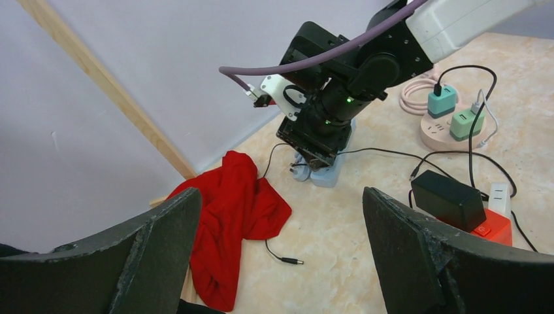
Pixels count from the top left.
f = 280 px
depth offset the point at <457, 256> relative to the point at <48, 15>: -30.2 cm
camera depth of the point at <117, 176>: 62.2 cm
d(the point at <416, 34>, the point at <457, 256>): 23.3 cm
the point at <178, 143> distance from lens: 67.3 cm
